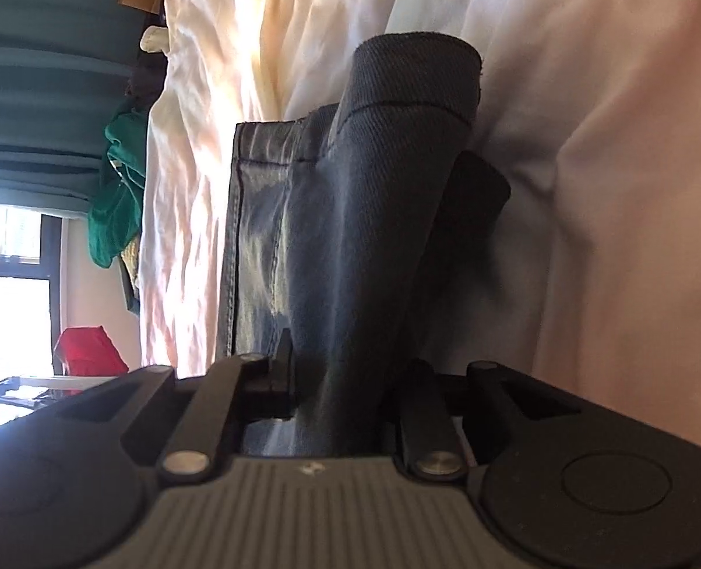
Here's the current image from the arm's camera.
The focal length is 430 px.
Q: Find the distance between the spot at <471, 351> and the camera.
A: 13.5 cm
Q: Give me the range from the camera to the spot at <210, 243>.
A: 38.7 cm
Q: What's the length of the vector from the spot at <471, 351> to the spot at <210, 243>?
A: 30.9 cm
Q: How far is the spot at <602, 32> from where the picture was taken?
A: 8.8 cm
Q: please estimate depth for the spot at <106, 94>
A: 136.3 cm
